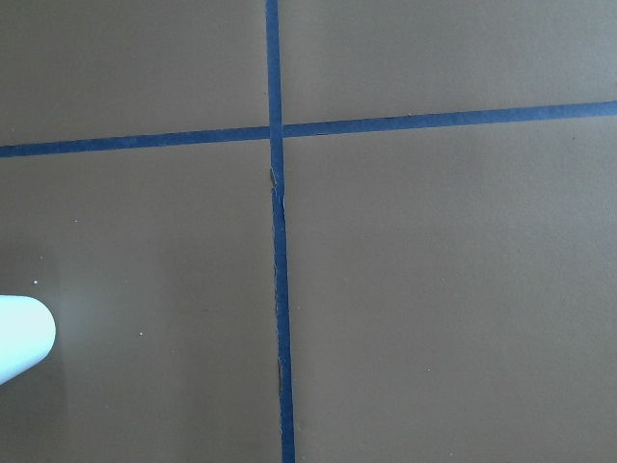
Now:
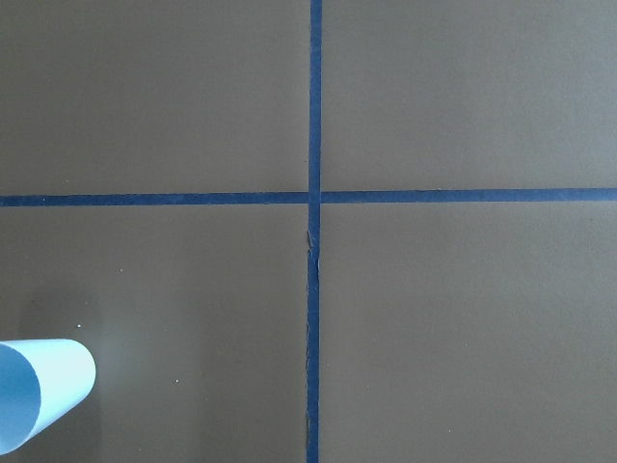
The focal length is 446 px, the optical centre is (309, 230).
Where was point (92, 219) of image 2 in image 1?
[41, 169]
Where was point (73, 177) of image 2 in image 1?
[19, 126]
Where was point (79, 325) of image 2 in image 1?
[35, 281]
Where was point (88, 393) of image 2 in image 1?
[48, 351]
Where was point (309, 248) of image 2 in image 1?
[273, 186]
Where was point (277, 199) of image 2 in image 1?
[236, 135]
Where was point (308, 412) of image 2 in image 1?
[279, 358]
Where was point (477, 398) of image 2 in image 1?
[457, 334]
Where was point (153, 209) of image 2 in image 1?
[106, 155]
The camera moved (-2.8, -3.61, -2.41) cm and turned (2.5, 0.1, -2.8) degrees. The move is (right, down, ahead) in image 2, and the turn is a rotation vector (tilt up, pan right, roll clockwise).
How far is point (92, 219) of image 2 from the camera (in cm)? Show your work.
Same point in image 1: (41, 169)
Lens distortion: small
Without the rotation = (41, 169) rotated by (-2.5, -0.1, 2.8) degrees = (44, 176)
Disparity in x = 44 − 92 = -48 px
Pixels from centre = 44 − 309 = -265 px
Depth = (focal length × move right − pixels from centre × move ahead) ÷ disparity = (446 × (-2.8) − (-265) × (-2.41)) ÷ (-48) = (-1248.8 − 638.65) ÷ (-48) = -1887.45 ÷ (-48) = 39.3 cm
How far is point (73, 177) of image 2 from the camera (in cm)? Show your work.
Same point in image 1: (19, 126)
Lens distortion: small
Without the rotation = (19, 126) rotated by (-2.5, -0.1, 2.8) degrees = (26, 132)
Disparity in x = 26 − 73 = -47 px
Pixels from centre = 26 − 309 = -283 px
Depth = (focal length × move right − pixels from centre × move ahead) ÷ disparity = (446 × (-2.8) − (-283) × (-2.41)) ÷ (-47) = (-1248.8 − 682.03) ÷ (-47) = -1930.83 ÷ (-47) = 41.1 cm
